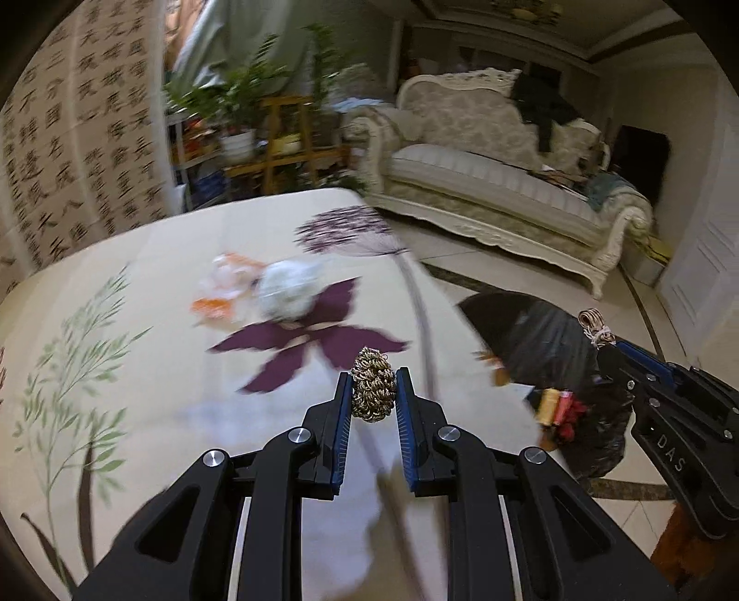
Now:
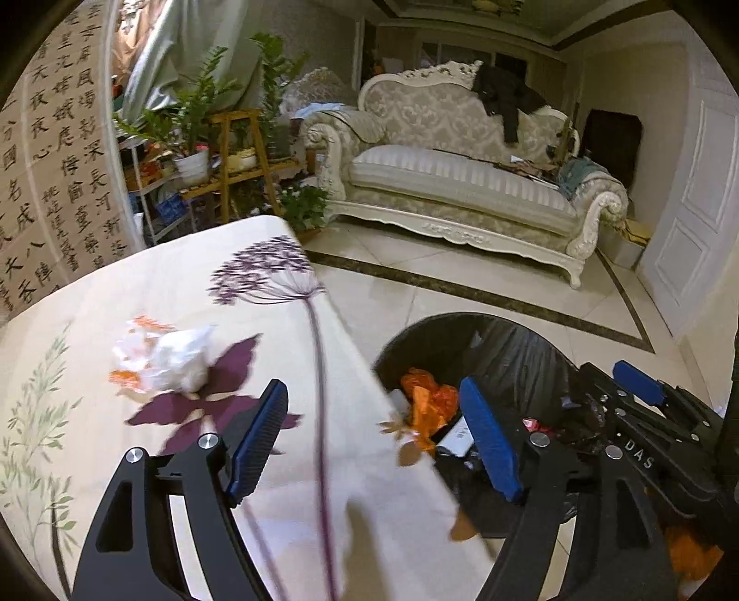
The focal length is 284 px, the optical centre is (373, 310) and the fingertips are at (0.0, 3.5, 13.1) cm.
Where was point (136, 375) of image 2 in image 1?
[227, 303]
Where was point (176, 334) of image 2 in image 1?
[289, 263]
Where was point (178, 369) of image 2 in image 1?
[292, 292]
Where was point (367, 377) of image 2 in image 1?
[460, 317]
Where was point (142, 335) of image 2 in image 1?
[234, 269]
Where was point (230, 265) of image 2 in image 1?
[314, 223]
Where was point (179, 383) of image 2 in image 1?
[282, 310]
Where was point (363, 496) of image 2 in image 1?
[469, 408]
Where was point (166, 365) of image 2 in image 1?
[279, 288]
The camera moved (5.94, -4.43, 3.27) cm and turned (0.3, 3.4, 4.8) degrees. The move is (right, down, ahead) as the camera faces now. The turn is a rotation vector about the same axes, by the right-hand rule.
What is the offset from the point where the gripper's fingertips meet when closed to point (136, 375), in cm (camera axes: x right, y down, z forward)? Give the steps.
Same point in image 1: (227, 303)
Lens distortion: too large to triangulate
Depth by eye ≈ 15.6 cm
Right of the camera ≈ -18.1 cm
Down from the camera ≈ 4.9 cm
Offset = (right, down, depth) - fingertips = (-18.1, 4.9, 15.6) - (0.0, 3.5, 13.1) = (-18.1, 1.4, 2.5) cm
Between the fingers? no
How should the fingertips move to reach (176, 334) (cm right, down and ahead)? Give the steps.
Same point in image 1: (289, 263)
Lens distortion: too large to triangulate
Depth by eye ≈ 15.8 cm
Right of the camera ≈ -13.3 cm
Down from the camera ≈ 1.6 cm
Offset = (right, down, depth) - fingertips = (-13.3, 1.6, 15.8) - (0.0, 3.5, 13.1) = (-13.3, -1.9, 2.7) cm
Between the fingers? no
